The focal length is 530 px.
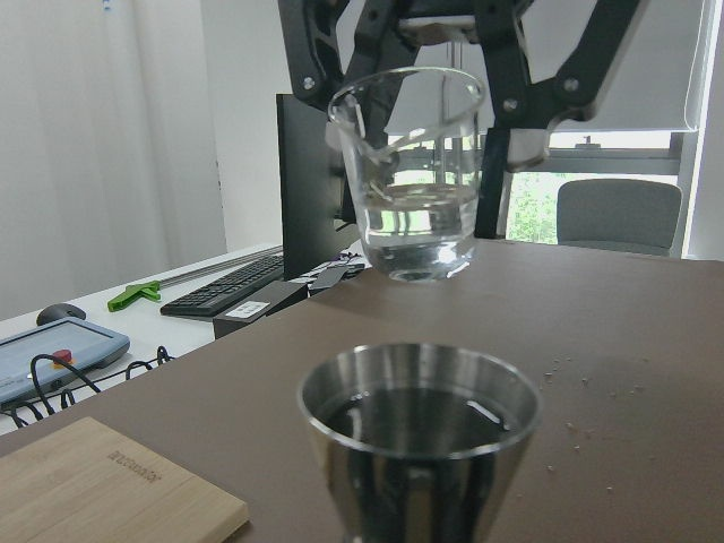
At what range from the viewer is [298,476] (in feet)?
1.551

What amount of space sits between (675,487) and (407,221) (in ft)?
1.332

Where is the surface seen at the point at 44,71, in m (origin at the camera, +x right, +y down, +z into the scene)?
(-1.408, -0.899, 2.319)

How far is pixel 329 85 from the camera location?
0.735 ft

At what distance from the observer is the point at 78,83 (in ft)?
8.033

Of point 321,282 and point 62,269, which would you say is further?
point 62,269

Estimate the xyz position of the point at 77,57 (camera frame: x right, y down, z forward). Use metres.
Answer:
(-1.320, -1.007, 2.426)

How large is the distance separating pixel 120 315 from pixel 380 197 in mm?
1122

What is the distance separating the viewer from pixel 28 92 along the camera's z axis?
227.9 cm

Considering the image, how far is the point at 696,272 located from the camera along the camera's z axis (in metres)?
1.005

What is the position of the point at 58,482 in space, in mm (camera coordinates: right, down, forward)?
(-260, 178, 447)

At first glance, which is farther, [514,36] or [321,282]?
[321,282]

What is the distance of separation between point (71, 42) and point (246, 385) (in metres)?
2.439

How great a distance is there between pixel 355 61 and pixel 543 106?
0.259 feet

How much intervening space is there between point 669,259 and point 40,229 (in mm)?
2473

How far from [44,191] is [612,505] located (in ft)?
8.602

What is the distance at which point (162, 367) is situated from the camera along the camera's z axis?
2.272 ft

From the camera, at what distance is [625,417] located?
542mm

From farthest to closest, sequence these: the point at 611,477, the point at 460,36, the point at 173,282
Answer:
the point at 173,282, the point at 611,477, the point at 460,36

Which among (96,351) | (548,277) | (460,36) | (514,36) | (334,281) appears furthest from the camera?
(334,281)

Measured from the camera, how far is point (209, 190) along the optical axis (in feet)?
7.782

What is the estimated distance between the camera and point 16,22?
219.9cm

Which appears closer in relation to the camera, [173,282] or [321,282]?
[321,282]
